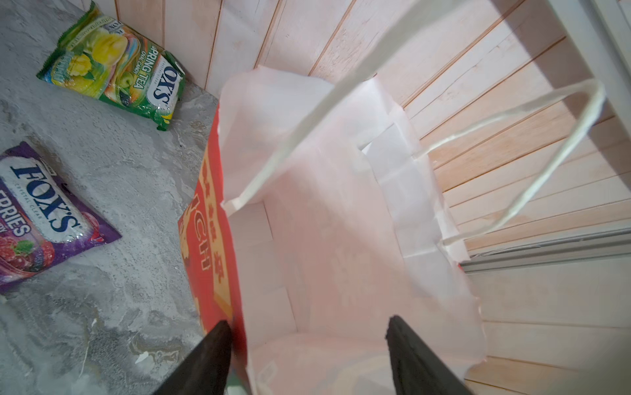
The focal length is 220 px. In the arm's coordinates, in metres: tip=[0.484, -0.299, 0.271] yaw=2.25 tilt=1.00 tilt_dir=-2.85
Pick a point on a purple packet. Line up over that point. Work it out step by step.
Purple packet: at (49, 226)
Going straight down, the gripper lands at: (209, 320)
Error right in the picture ≈ -0.174 m
Error up in the picture ≈ 0.085 m
Picture right, in the arm's axes = (cos(yaw), sin(yaw)) = (cos(2.25), sin(2.25)) = (-0.628, 0.778)
Picture up, in the arm's axes = (-sin(yaw), cos(yaw)) = (-0.778, -0.628)
Move = error right × picture right + error up × picture up = -0.174 × (-0.628, 0.778) + 0.085 × (-0.778, -0.628) = (0.043, -0.189) m
Goal = tip + move = (0.484, -0.299) + (0.043, -0.189) = (0.527, -0.488) m
Length of the move = √(0.043² + (-0.189)²) = 0.194 m
Already lined up (within 0.02 m)? 0.194 ≥ 0.02, so no
